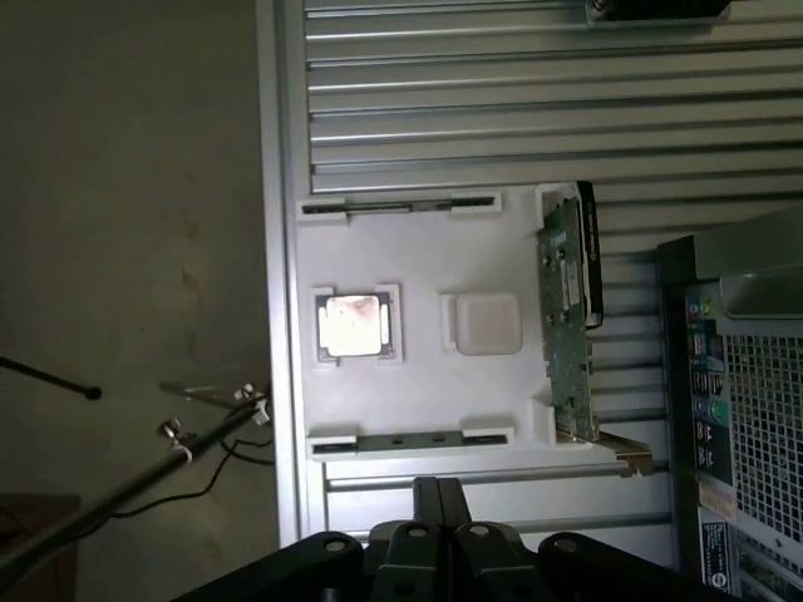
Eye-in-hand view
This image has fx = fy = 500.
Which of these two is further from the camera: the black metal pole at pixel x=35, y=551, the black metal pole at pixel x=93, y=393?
the black metal pole at pixel x=93, y=393

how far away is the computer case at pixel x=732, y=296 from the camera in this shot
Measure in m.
approx. 0.306 metres

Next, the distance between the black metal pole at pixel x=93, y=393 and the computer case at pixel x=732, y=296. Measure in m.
approx. 1.372 metres

